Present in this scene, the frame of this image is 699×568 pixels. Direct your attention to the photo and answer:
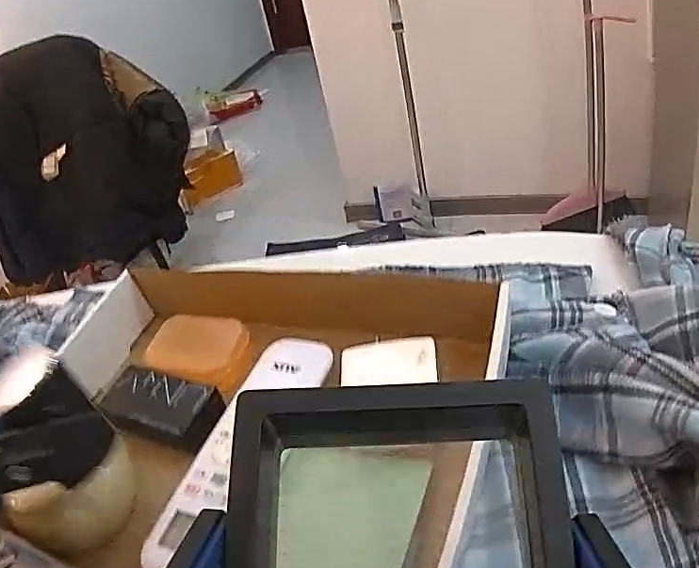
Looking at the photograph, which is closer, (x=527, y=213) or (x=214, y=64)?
(x=527, y=213)

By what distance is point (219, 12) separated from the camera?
3472mm

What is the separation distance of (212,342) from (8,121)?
134.2 centimetres

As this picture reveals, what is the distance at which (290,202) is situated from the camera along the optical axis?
6.950 ft

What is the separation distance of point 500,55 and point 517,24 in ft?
0.334

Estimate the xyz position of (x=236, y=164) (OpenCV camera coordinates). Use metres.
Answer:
(-0.459, -0.494, 2.309)

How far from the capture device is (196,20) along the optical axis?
3213 millimetres

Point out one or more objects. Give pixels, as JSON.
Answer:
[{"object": "black square-framed glass pane", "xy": [397, 543]}]

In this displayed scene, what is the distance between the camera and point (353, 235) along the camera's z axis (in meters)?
1.824

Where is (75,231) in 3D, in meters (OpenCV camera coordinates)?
(-0.729, -0.160, 1.426)

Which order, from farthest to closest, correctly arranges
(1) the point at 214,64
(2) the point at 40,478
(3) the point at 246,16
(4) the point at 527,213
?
(3) the point at 246,16
(1) the point at 214,64
(4) the point at 527,213
(2) the point at 40,478

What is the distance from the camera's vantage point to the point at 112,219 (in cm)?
143.0

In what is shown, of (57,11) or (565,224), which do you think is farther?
(57,11)

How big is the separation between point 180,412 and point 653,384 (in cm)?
22.2

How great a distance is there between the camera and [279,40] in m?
4.172

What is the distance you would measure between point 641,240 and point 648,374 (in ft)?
0.444

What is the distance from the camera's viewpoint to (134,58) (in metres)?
2.676

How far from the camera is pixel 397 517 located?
0.388 ft
